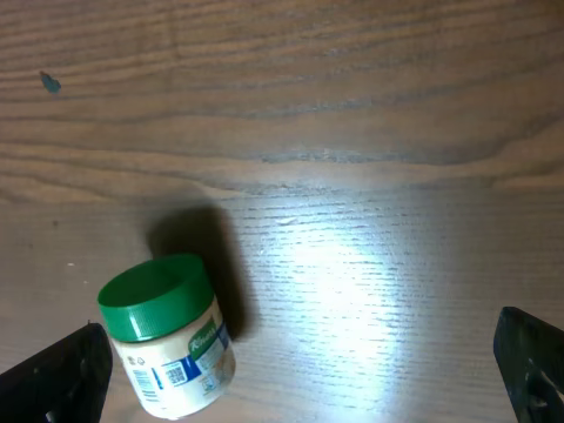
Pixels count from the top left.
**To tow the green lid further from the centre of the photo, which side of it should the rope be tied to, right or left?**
left

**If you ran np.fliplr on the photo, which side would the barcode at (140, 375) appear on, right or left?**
right

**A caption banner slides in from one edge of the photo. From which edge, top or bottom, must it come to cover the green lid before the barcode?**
top

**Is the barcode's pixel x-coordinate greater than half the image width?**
no

